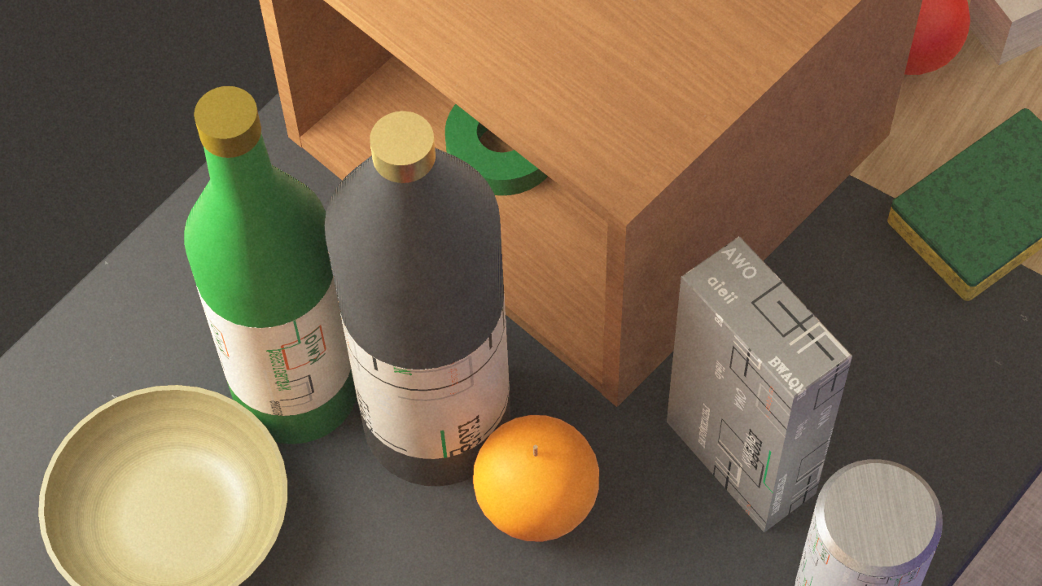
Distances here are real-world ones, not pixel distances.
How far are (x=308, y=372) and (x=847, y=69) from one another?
0.35m

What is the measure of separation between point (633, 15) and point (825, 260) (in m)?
0.25

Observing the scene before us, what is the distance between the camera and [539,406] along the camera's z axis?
4.182ft

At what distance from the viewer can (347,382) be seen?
4.084ft

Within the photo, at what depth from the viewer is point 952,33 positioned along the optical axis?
1.34 metres

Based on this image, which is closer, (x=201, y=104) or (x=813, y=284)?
(x=201, y=104)

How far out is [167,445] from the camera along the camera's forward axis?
1259 mm

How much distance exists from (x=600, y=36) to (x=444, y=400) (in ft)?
0.70

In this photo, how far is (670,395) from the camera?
123.3cm

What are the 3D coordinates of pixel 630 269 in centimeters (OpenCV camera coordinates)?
(5.8, -1.2, 113.2)

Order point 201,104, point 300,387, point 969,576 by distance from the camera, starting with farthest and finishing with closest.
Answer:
point 969,576, point 300,387, point 201,104

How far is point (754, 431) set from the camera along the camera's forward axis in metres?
1.15

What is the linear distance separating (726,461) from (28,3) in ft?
1.97

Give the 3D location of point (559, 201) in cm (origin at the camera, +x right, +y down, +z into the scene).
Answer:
(2.4, -5.7, 132.7)

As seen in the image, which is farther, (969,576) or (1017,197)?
(969,576)

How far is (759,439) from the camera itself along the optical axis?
115.0 cm

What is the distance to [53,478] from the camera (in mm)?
1226
